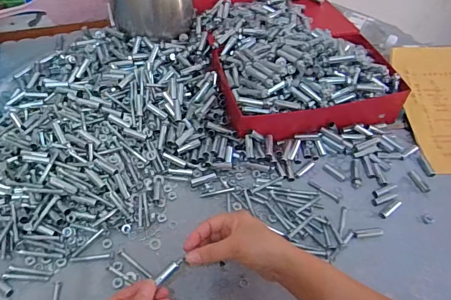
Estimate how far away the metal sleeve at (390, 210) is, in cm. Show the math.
Edges: (380, 217), (400, 200)
True size ≈ 3.8 cm
Size in pixels = √((400 − 380)² + (217 − 200)²) = 26 px
Focal length ≈ 370 px
Distance from the camera = focal length × true size / size in pixels = 370 × 3.8 / 26 = 54.1 cm
